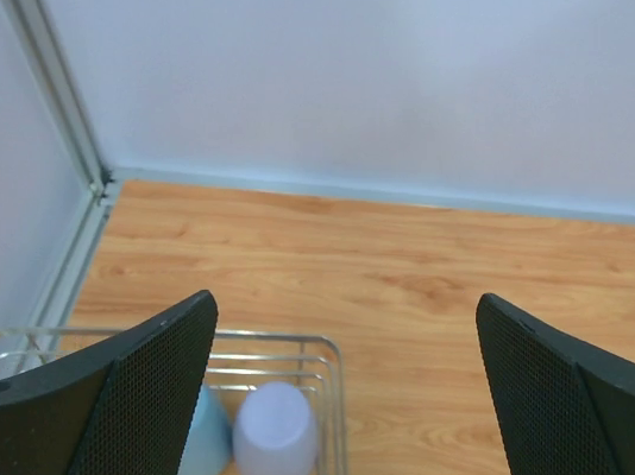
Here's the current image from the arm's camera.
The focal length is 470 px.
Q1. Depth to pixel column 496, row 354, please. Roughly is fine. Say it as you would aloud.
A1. five inches

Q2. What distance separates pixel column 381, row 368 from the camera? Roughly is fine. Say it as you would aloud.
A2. twenty-one inches

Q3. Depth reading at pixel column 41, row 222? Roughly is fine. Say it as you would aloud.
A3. twenty-three inches

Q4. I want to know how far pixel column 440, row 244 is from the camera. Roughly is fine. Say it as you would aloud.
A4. twenty-five inches

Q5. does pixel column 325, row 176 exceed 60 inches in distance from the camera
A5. no

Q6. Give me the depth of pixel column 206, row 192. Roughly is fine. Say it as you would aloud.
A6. twenty-six inches

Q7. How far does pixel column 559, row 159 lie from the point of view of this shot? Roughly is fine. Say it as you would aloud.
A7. twenty-five inches

